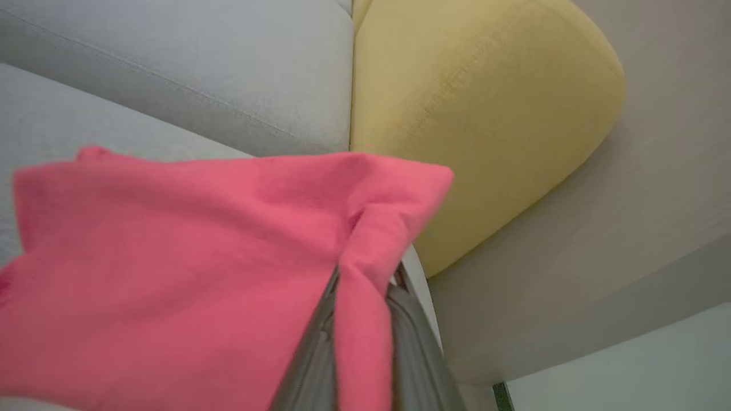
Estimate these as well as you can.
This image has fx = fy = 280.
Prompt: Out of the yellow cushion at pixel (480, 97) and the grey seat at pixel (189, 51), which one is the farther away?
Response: The grey seat

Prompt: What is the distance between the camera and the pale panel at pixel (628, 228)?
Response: Roughly 15.3 inches

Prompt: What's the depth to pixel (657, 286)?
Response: Roughly 14.9 inches

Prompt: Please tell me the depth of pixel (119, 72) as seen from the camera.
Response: Roughly 14.2 inches

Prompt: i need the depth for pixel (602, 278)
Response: Roughly 15.7 inches

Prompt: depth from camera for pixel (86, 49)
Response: Roughly 13.6 inches

